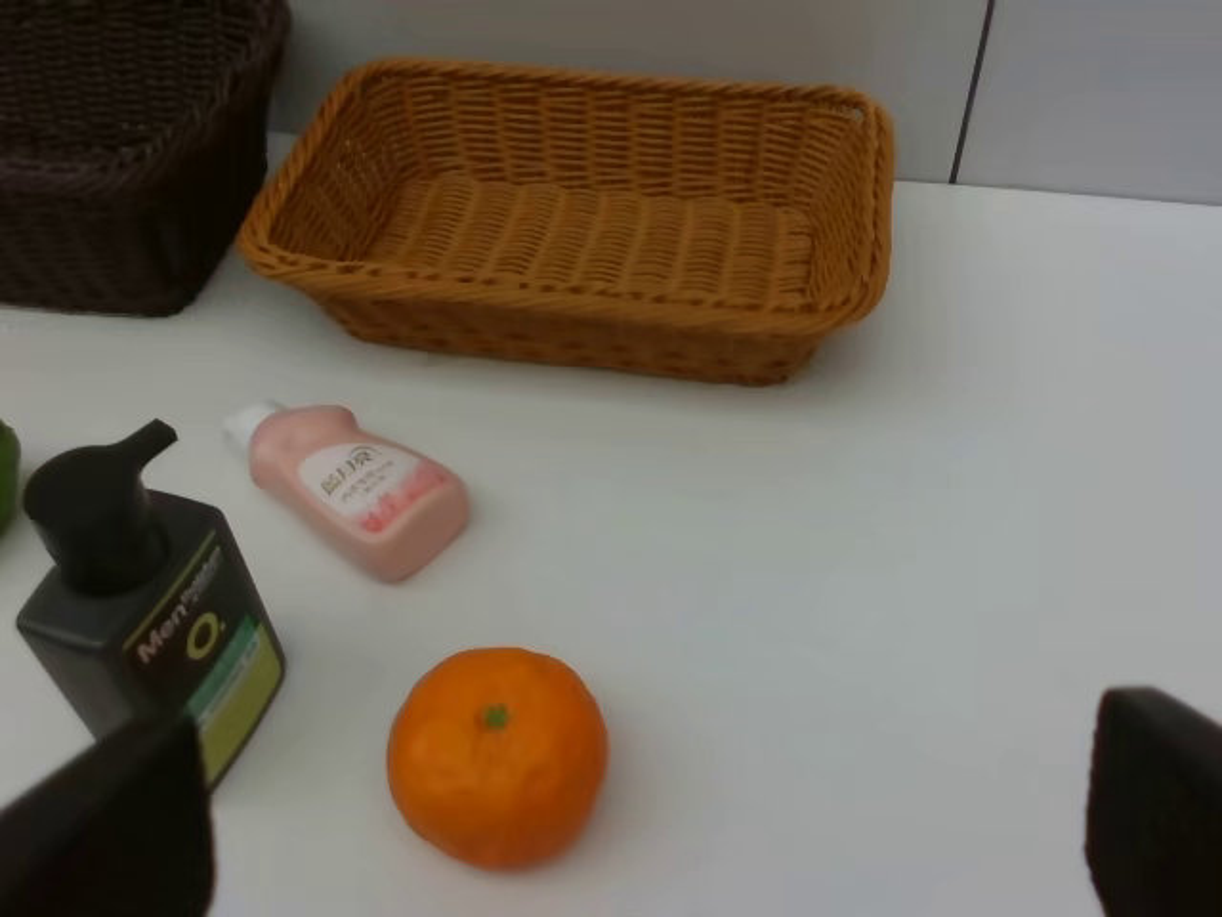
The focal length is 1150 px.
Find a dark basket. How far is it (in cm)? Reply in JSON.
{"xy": [134, 100], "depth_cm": 68.7}
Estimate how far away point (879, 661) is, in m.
0.43
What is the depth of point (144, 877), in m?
0.10
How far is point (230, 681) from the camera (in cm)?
40.0
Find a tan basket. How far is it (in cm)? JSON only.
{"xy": [642, 224], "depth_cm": 62.5}
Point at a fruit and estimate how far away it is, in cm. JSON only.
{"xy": [499, 736], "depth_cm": 36.4}
